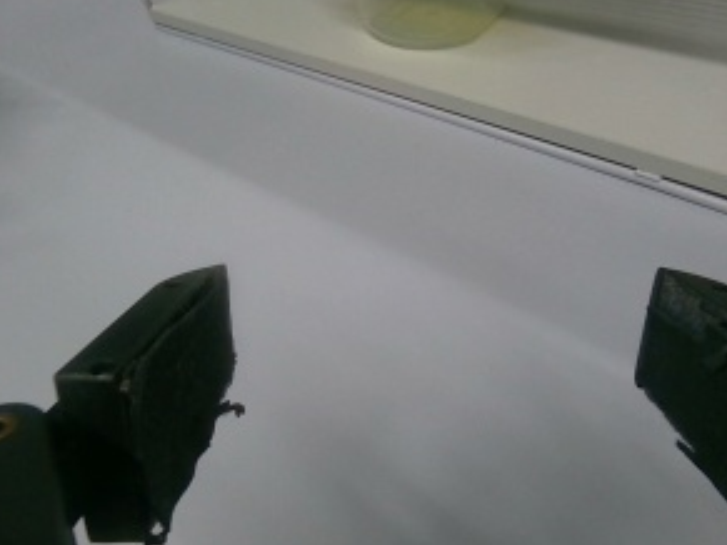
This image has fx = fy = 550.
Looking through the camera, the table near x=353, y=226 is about 9 in away.
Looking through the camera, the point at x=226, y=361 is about 3 in away.
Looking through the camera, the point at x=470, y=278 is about 8 in away.
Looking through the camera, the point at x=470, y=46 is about 11 in away.
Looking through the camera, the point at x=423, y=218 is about 9 in away.
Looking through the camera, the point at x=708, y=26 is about 10 in away.
